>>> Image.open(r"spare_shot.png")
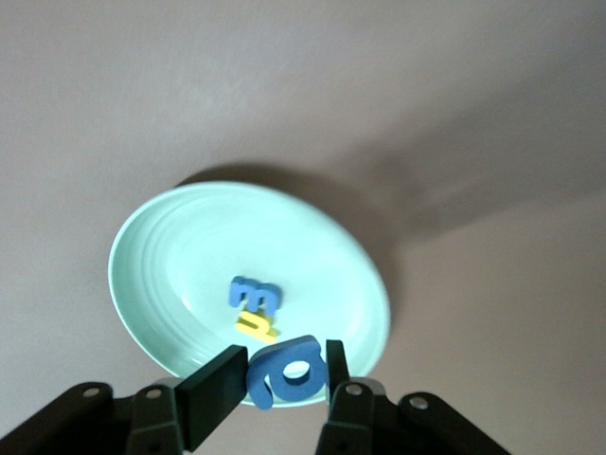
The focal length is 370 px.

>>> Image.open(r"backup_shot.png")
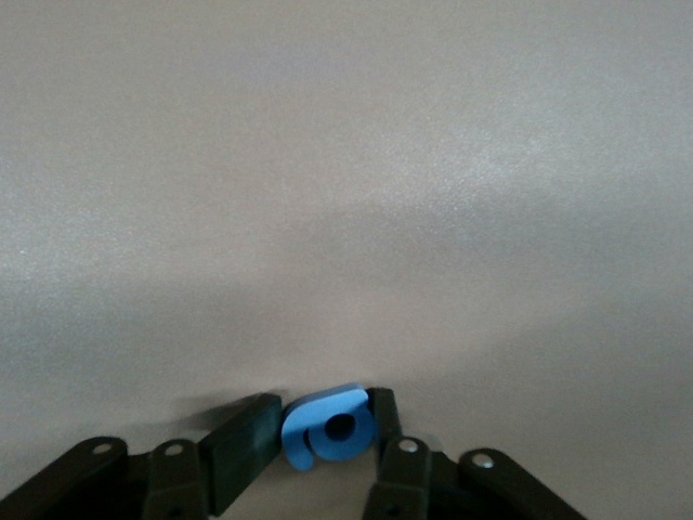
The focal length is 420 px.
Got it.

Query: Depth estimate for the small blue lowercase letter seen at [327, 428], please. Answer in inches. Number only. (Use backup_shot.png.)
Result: 5.8
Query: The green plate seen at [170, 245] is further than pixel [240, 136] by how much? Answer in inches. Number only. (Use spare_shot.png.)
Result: 1.7
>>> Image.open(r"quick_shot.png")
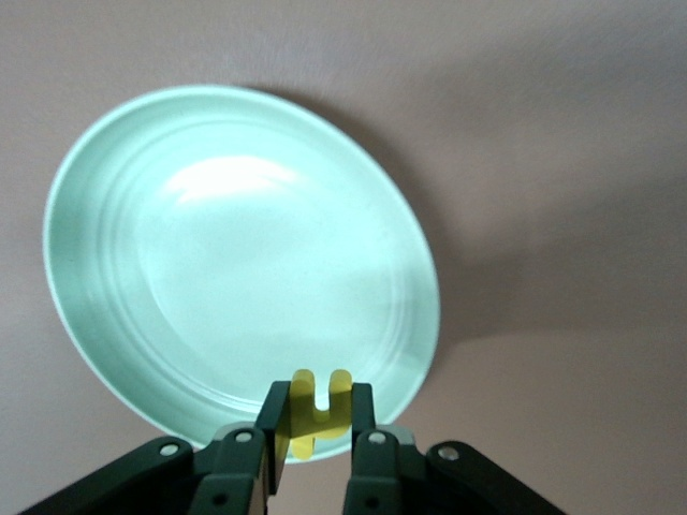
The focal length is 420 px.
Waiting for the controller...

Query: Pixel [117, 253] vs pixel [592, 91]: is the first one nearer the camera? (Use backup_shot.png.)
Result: yep
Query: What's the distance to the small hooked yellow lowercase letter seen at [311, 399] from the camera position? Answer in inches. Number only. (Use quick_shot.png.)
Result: 5.9
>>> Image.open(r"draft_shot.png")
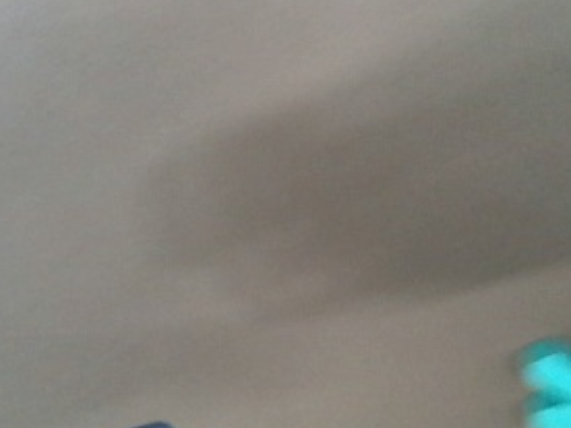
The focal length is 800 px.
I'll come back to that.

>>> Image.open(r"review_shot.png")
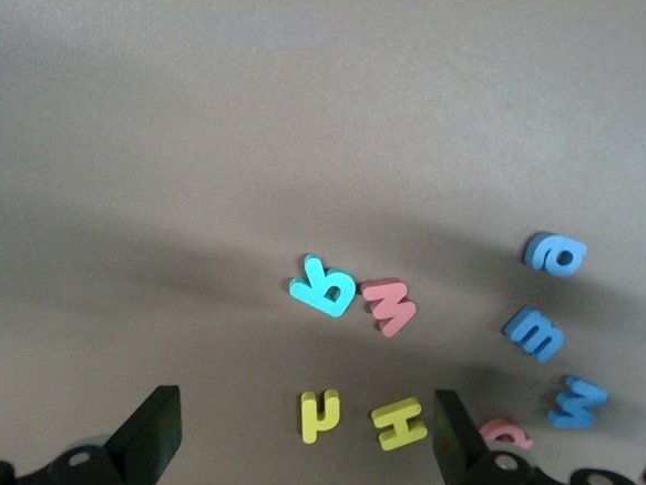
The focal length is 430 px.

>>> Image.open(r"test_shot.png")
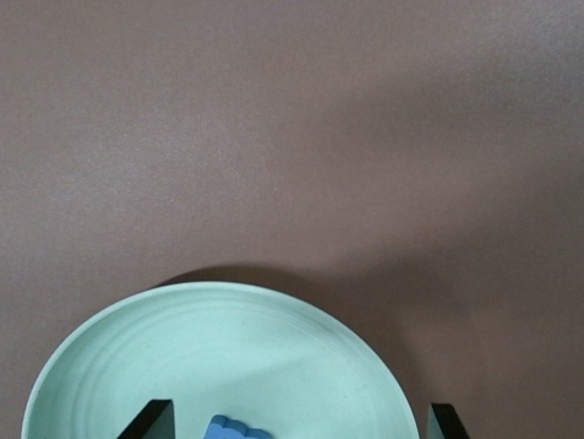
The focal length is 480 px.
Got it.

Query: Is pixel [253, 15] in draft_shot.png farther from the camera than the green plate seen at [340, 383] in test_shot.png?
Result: nope
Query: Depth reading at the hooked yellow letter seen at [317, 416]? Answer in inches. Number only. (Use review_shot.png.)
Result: 10.6
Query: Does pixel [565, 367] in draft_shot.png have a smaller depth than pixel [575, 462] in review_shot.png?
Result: yep
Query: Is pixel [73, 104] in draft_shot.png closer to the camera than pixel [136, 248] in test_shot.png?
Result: yep
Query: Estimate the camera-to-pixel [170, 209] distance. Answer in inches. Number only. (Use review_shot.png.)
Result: 8.7
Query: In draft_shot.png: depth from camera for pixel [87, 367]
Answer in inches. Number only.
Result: 9.4
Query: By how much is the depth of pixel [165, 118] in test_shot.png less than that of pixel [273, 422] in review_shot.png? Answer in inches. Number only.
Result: 1.5
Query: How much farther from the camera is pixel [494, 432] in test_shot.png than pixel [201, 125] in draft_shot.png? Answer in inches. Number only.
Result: 1.5
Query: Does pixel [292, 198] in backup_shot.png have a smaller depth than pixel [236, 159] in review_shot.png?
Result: yep
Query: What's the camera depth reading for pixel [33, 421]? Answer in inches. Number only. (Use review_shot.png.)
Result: 9.8
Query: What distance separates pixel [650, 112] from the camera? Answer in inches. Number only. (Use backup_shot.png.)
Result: 6.6
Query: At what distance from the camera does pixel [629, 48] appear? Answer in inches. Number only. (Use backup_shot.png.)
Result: 6.5
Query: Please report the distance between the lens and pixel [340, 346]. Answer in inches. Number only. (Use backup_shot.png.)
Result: 6.1
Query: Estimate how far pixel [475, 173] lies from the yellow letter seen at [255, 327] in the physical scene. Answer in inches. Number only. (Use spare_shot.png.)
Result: 7.4
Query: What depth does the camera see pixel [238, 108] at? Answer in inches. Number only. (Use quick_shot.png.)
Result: 6.9
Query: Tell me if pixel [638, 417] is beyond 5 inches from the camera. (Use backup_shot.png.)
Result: yep
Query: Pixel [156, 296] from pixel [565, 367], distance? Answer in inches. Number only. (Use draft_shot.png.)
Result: 4.3
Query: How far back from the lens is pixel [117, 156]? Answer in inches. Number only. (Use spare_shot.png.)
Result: 9.5
